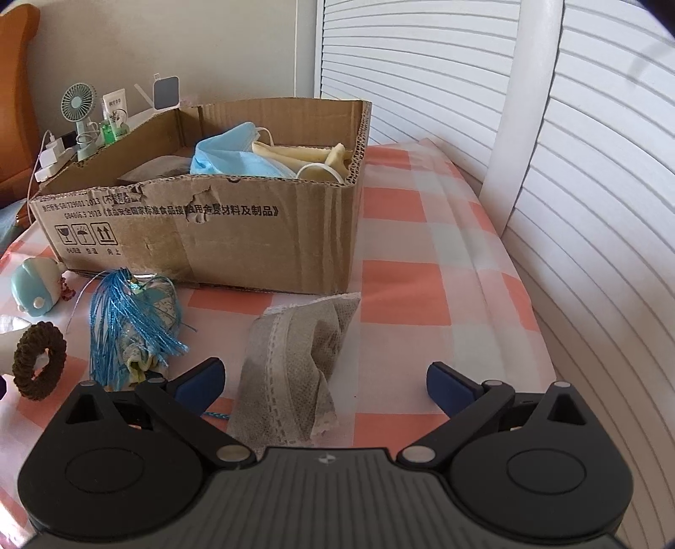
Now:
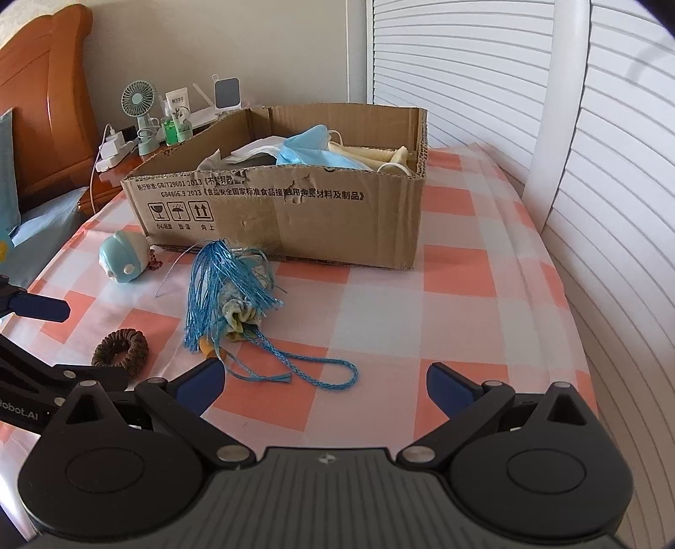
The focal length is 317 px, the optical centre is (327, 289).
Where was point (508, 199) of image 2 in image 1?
[463, 200]
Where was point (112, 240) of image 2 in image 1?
[21, 270]
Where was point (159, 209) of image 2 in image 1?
[66, 232]
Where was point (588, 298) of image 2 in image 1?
[557, 308]
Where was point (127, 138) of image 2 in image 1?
[66, 145]
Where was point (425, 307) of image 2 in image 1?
[362, 343]
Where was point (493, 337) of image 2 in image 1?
hidden
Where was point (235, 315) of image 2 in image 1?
[134, 364]
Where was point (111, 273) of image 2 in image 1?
[22, 308]
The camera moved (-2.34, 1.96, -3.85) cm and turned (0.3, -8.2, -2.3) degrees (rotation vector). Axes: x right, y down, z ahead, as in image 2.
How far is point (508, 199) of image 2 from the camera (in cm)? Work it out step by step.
Same point in image 1: (463, 200)
Lens distortion: too large to triangulate
Depth ≈ 31.1 cm
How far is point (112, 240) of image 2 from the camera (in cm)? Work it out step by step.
Same point in image 1: (21, 270)
Lens distortion: too large to triangulate
Depth ≈ 22.2 cm
